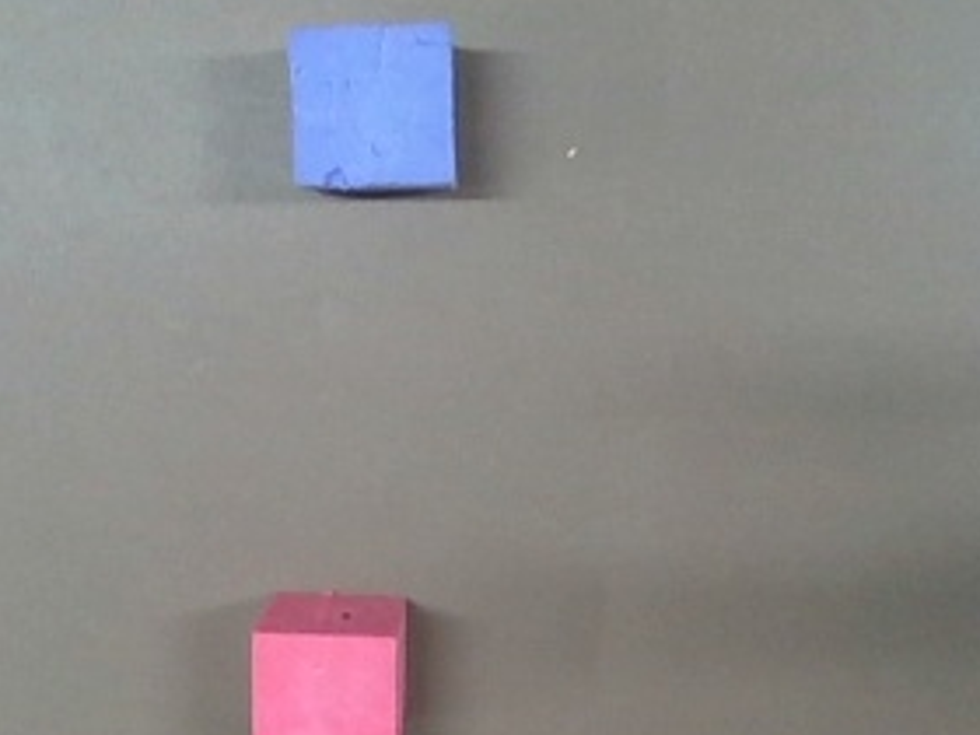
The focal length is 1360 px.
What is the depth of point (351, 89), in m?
0.514
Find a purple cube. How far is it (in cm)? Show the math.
Location: (376, 113)
Endpoints: (288, 108), (460, 108)
Size in the image = 460 - 288 = 172 px
Physical size: about 6.5 cm
Distance = focal length * physical size / size in the image = 1360 * 6.5 / 172 = 51.4 cm
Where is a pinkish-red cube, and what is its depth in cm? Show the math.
Location: (330, 684)
Endpoints: (250, 682), (407, 682)
Size in the image = 407 - 250 = 157 px
Physical size: about 6.5 cm
Distance = focal length * physical size / size in the image = 1360 * 6.5 / 157 = 56.3 cm
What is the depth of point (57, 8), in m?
0.562
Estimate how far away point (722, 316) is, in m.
0.583
